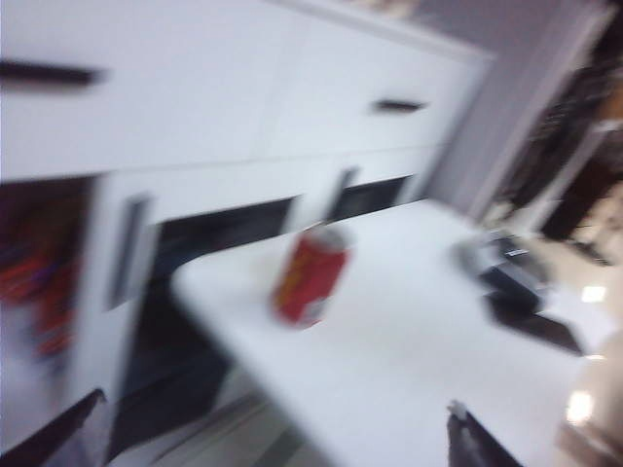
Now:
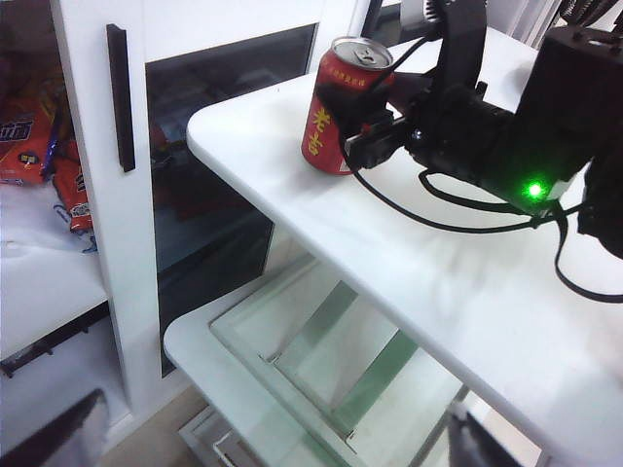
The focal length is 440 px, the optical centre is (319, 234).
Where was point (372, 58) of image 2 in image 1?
[336, 240]
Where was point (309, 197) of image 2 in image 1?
[276, 342]
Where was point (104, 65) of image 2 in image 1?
[123, 221]
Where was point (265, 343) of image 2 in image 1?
out of view
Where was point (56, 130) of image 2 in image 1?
[49, 258]
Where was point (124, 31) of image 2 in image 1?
[146, 199]
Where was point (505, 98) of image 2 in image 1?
[443, 268]
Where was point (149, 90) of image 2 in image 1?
[152, 240]
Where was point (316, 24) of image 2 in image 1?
[293, 198]
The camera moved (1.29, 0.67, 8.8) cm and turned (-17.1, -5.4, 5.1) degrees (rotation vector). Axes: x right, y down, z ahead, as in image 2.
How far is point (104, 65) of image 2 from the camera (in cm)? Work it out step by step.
Match in image 1: (123, 221)
Lens distortion: small
Corrected for the turn = (123, 221) rotated by (17.1, 5.4, -5.1) degrees = (157, 104)
Disparity in x = 157 − 104 = 53 px
Pixels from centre = 157 − 319 = -162 px
Depth = (focal length × move right − pixels from centre × move ahead) ÷ disparity = (440 × 1.29 − (-162) × 8.8) ÷ 53 = (567.6 − (-1425.6)) ÷ 53 = 1993.2 ÷ 53 = 37.6 cm
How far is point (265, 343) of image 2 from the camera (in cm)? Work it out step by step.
Match in image 1: out of view, so can't triangulate
Depth ≈ 71.7 cm
